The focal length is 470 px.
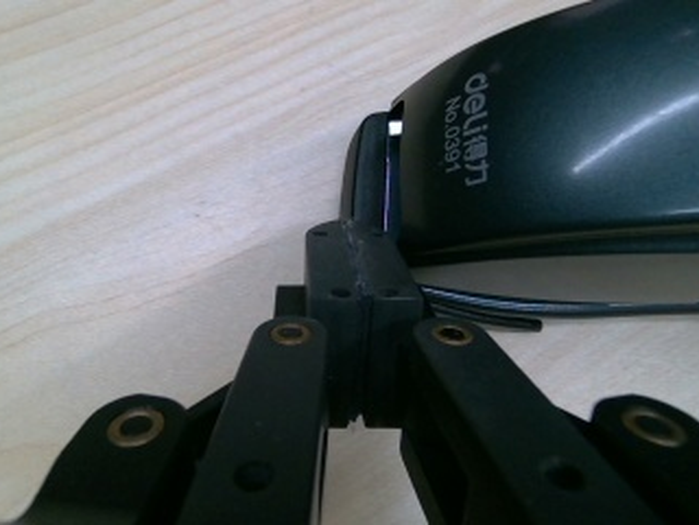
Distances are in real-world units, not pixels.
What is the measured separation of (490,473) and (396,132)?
0.236 feet

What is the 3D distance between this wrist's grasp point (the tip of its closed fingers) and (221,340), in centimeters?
3.6

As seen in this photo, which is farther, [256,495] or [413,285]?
[413,285]

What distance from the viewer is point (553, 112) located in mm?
80

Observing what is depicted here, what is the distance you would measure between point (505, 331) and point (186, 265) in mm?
82

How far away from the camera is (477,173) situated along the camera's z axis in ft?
0.320

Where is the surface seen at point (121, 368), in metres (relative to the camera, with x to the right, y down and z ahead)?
(-0.056, 0.026, 0.111)

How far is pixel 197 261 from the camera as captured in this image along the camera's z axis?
0.392 feet

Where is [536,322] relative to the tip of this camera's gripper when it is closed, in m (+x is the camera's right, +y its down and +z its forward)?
(0.046, 0.009, 0.011)

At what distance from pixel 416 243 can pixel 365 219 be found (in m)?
0.013

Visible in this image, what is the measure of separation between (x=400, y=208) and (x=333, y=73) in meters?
0.058

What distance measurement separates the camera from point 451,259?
9.5 cm

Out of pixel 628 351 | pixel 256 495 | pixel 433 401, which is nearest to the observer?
pixel 256 495

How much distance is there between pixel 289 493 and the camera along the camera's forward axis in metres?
0.047

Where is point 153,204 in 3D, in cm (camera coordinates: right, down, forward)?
(-5.2, -1.5, 12.2)

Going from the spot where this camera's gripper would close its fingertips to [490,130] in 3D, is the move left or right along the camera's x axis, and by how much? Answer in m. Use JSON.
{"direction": "right", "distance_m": 0.024}

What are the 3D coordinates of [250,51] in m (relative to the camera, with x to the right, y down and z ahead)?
(-0.029, -0.061, 0.135)

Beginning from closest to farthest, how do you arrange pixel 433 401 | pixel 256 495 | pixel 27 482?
pixel 256 495
pixel 433 401
pixel 27 482

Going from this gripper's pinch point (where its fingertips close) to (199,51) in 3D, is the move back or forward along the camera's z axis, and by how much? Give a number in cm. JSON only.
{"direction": "forward", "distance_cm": 2.1}

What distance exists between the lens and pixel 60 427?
10.7cm

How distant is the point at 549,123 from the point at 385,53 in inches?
2.89

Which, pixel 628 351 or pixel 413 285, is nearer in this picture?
pixel 413 285

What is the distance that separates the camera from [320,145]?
0.428 ft

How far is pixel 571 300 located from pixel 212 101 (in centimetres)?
11.0

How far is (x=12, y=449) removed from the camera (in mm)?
104

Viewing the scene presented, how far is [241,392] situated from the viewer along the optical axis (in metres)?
0.061
